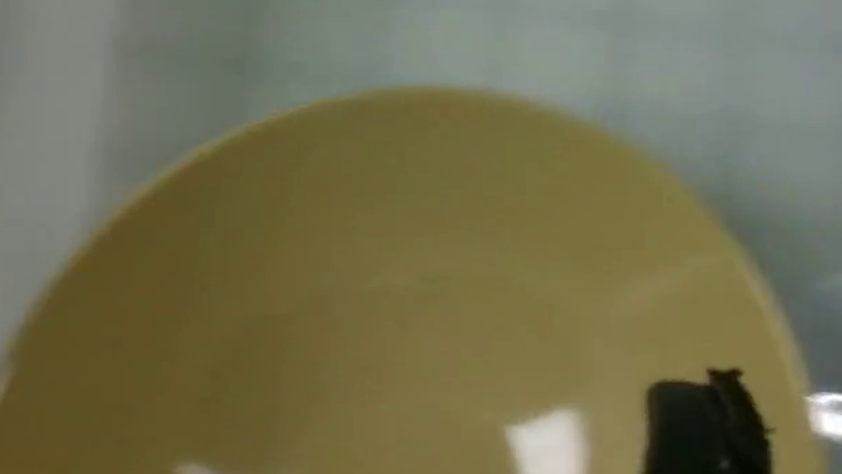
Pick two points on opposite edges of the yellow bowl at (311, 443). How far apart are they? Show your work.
Actual size: about 21.0 cm
Opposite edges: (8, 366), (800, 366)
Size in pixels = 800 - 8 = 792 px
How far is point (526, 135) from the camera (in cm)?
36.4
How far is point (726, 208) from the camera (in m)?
0.471
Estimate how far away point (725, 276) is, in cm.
36.4
